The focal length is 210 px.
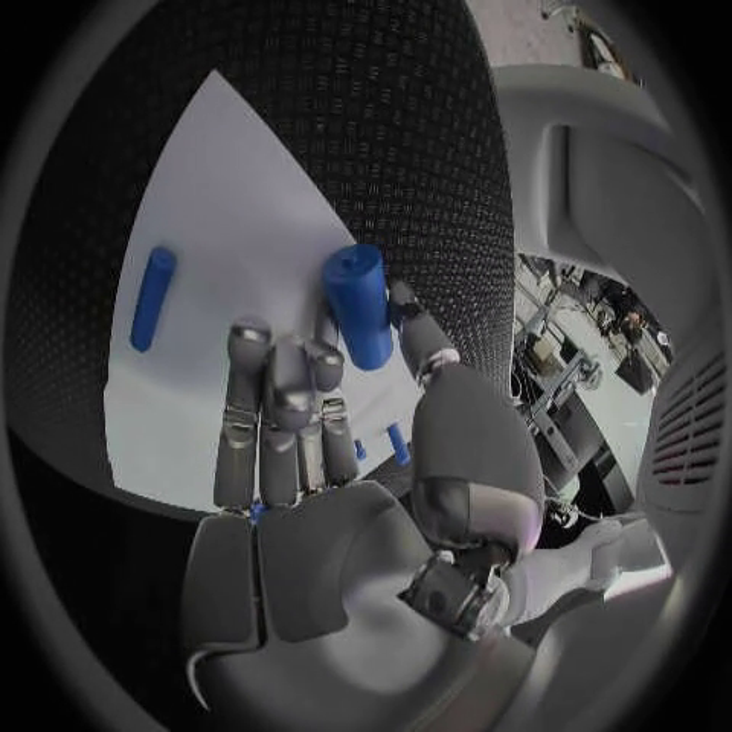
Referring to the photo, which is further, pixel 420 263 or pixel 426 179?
pixel 420 263

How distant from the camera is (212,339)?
0.113 metres

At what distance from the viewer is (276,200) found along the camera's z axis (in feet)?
0.282

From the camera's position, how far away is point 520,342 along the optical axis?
0.937 meters

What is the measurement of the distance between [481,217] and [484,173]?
30 mm

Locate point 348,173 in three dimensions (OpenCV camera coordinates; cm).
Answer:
(-0.6, -8.3, 9.2)

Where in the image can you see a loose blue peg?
(151,298)

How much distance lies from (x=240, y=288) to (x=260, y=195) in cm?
4.4

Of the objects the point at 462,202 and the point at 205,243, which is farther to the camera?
the point at 462,202

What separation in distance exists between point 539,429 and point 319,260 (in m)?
1.284

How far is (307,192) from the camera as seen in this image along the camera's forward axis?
0.090 meters

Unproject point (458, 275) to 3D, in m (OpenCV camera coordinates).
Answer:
(0.085, -0.063, 0.161)

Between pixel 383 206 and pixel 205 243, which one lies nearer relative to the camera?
pixel 205 243

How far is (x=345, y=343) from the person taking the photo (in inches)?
5.70

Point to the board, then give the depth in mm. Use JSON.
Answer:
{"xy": [231, 183], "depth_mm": 72}

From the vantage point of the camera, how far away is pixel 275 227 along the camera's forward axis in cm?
9.3

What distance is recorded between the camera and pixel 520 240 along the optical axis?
18.3 cm

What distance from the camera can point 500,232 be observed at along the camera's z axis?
14.7cm

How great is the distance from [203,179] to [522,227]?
28.8 centimetres
